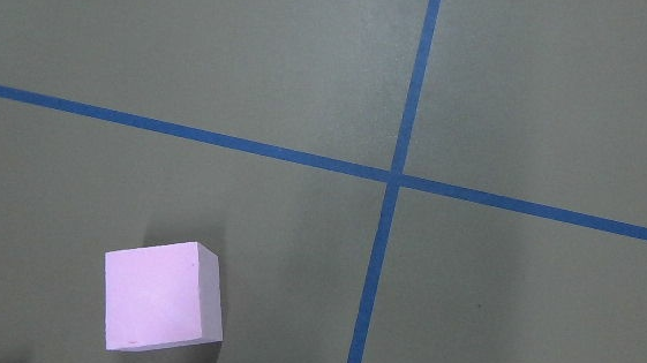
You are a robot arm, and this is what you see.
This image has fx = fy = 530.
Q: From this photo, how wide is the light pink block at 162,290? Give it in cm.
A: Approx. 7.4 centimeters.
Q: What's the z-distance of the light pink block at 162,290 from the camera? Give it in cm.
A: Approx. 33.8 centimeters.
